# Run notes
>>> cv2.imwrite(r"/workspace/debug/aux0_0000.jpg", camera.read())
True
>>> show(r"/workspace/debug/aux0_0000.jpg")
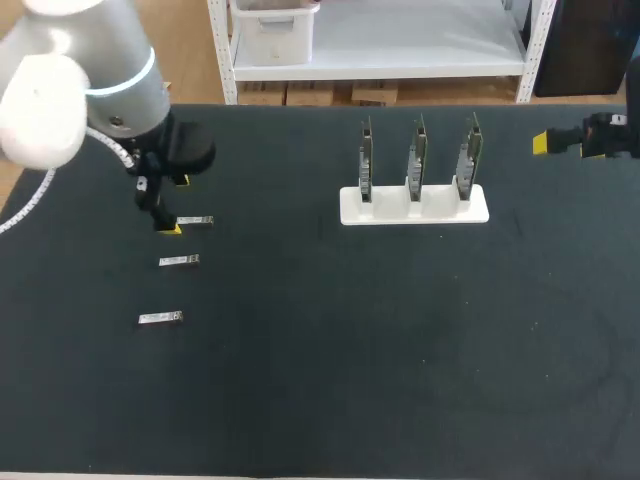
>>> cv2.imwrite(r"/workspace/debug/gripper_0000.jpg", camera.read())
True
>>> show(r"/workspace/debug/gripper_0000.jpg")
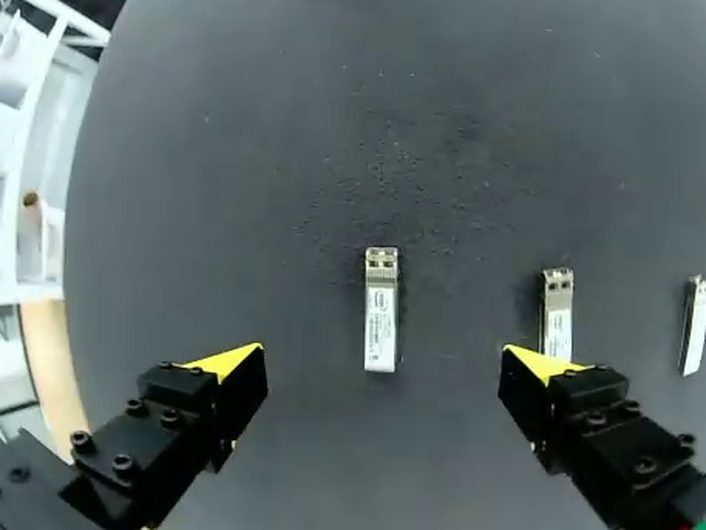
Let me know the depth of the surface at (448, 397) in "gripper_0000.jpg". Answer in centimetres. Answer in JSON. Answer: {"value_cm": 14.2}
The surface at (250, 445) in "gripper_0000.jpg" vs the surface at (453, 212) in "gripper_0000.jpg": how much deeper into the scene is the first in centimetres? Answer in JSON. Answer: {"value_cm": 2.9}
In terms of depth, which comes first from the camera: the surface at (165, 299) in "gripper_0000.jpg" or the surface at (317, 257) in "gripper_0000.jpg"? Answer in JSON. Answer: {"value": "surface at (317, 257) in \"gripper_0000.jpg\""}
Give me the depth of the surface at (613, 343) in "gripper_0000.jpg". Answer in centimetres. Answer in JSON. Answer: {"value_cm": 12.1}
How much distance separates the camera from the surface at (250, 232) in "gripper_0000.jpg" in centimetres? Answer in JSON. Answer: {"value_cm": 16.4}
